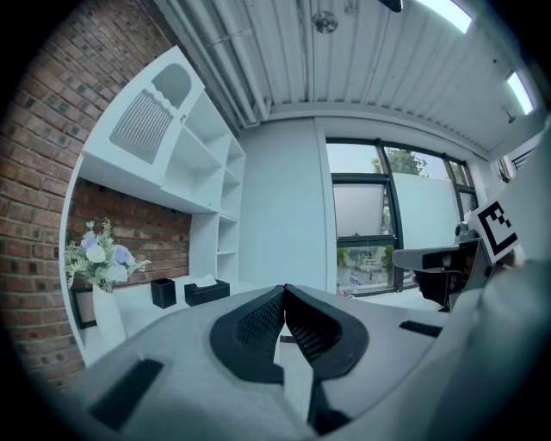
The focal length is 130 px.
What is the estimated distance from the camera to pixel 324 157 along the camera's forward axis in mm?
1376

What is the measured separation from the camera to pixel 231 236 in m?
1.019

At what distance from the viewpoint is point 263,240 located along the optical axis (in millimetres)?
1289

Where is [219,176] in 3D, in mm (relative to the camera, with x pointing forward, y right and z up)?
(804, -394, 298)

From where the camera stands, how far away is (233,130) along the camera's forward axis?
147.5 cm

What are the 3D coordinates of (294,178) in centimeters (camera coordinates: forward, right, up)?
(137.7, 17.5, 45.7)

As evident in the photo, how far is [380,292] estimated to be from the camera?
1.327m

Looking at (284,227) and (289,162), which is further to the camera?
(289,162)

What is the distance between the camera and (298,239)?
1.248m

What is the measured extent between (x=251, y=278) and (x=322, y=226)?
2.863 ft

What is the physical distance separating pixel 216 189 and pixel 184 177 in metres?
0.253

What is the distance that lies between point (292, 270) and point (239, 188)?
0.897 metres

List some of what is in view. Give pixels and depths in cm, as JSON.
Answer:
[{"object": "tissue box", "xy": [207, 292], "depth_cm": 51.9}]

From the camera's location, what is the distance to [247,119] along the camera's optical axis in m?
1.374

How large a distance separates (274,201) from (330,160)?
107.2 centimetres

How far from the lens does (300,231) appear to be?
1.261 meters

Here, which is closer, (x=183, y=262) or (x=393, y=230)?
(x=183, y=262)

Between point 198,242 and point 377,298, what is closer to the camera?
point 198,242
